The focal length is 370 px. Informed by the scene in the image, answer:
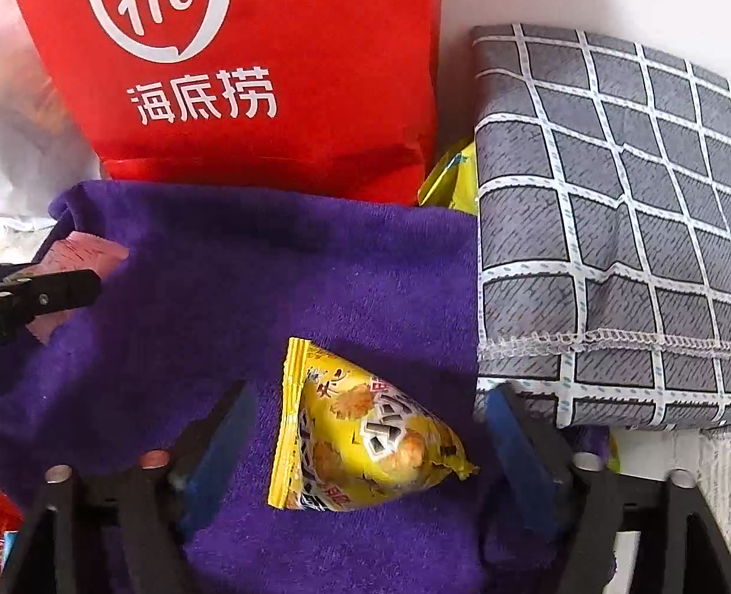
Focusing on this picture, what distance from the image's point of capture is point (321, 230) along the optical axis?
0.18 metres

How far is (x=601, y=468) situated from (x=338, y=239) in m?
0.15

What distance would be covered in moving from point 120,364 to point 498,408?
0.616 feet

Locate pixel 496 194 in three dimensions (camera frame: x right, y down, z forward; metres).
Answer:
(0.053, -0.041, 0.137)

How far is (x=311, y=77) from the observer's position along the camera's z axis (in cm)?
12.7

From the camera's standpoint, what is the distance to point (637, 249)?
12.0 centimetres

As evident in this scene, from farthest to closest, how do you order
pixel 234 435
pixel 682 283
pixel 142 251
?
pixel 142 251, pixel 682 283, pixel 234 435

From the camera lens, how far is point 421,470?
9.8cm

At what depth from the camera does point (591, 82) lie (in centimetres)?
15.3

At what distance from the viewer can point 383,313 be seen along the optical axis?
0.17 m

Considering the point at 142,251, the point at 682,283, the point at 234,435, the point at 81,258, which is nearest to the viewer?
the point at 234,435

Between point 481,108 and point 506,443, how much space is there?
152 millimetres

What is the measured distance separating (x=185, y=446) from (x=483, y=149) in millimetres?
159

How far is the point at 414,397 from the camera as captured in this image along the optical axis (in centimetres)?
14.9

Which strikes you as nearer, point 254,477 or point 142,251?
point 254,477

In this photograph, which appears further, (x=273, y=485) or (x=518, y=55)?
(x=518, y=55)

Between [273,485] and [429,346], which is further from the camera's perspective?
[429,346]

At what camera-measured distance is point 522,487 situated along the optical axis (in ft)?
0.25

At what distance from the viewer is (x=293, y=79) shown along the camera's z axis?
129 millimetres

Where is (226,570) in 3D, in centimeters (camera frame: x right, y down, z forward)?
(-6.0, 11.7, 11.5)

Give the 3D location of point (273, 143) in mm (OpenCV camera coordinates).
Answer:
(-45, -74, 161)

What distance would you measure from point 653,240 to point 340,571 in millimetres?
191

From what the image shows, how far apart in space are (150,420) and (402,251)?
5.93 inches
